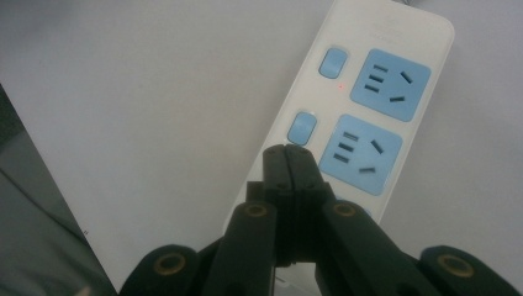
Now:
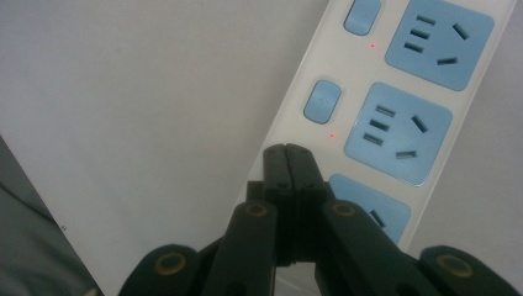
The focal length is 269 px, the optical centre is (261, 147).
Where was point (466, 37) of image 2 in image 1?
[411, 82]
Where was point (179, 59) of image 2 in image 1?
[190, 93]
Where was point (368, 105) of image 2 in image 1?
[337, 132]
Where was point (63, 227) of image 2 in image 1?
[85, 231]
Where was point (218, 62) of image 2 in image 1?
[222, 96]
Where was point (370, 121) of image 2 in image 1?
[339, 144]
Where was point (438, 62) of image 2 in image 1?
[390, 99]
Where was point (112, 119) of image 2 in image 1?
[132, 140]
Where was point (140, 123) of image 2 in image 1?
[155, 144]
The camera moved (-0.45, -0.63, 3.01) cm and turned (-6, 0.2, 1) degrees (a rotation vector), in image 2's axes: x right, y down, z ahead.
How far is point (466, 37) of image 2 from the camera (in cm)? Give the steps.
In image 1: (411, 82)
Lens distortion: small
Without the rotation = (411, 82) rotated by (6, -0.2, -1) degrees = (413, 49)
Disparity in x = 413 - 466 = -53 px
Pixels from centre = 413 - 261 = 152 px
Depth = (focal length * move right - pixels from centre * move ahead) / disparity = (269 * (-0.45) - 152 * 3.01) / (-53) = (-121.05 - 457.52) / (-53) = -578.57 / (-53) = 10.9 cm
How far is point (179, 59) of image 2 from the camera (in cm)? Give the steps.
In image 1: (190, 93)
Lens distortion: small
Without the rotation = (190, 93) rotated by (6, -0.2, -1) degrees = (186, 64)
Disparity in x = 186 - 179 = 7 px, too small to triangulate
Depth ≈ 15.2 cm
